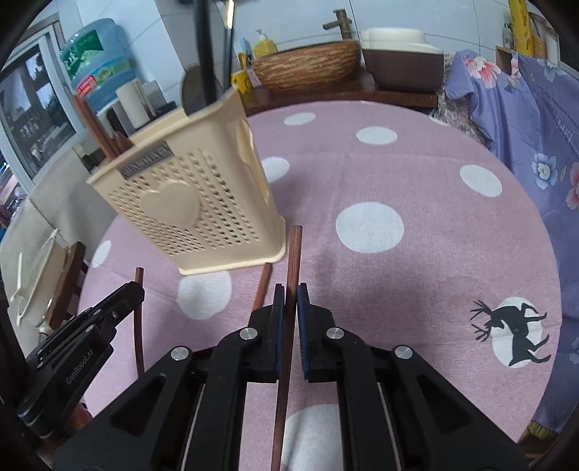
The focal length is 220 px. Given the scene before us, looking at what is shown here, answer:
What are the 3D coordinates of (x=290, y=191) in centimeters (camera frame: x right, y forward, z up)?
(0.0, 28.2, 5.4)

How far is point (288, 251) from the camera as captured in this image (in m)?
0.222

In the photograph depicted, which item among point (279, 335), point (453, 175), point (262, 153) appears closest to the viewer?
point (279, 335)

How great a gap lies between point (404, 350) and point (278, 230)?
16.9 centimetres

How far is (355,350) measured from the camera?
0.222 ft

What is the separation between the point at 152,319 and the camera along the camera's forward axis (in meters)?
0.208

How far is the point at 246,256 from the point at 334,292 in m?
0.090

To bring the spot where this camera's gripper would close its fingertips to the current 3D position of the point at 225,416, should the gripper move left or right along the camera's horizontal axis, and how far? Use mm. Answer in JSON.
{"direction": "left", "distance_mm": 18}

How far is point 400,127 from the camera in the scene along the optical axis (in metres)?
0.326

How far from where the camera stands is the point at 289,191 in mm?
281

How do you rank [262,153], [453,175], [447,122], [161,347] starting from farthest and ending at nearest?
[447,122] → [262,153] → [453,175] → [161,347]

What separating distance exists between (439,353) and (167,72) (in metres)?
1.014

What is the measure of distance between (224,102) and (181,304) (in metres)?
0.200

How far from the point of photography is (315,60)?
18.78 inches

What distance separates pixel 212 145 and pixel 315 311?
0.106m

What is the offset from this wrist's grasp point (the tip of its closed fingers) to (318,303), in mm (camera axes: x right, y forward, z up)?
(23, 51, -22)

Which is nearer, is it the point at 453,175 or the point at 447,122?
the point at 453,175

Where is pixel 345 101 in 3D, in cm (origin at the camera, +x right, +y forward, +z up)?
(13.1, 45.5, 31.5)

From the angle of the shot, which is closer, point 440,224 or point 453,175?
point 440,224

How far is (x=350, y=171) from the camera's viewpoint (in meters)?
0.278

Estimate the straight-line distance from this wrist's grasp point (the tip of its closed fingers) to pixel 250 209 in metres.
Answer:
0.073

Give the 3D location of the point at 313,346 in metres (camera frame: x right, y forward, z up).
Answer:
(0.009, 0.073, -0.041)

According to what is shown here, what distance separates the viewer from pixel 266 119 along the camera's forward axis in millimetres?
494

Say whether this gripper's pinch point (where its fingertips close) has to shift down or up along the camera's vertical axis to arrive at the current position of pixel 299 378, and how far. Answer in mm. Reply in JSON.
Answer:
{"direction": "down", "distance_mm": 72}

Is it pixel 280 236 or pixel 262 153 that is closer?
pixel 280 236

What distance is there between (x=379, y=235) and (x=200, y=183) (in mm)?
166

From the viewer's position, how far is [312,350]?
72mm
